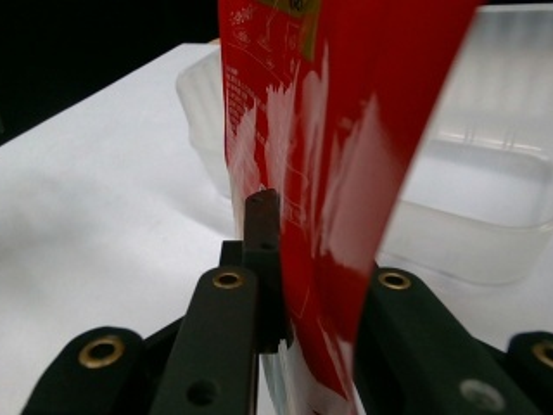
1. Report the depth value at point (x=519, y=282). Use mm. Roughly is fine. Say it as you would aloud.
One hundred ninety-six millimetres
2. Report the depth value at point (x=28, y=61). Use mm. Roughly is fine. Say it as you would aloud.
Nine hundred sixty-nine millimetres
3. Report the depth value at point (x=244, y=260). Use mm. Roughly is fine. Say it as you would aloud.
Eighty-two millimetres
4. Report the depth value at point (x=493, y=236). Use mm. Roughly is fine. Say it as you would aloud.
One hundred sixty-seven millimetres
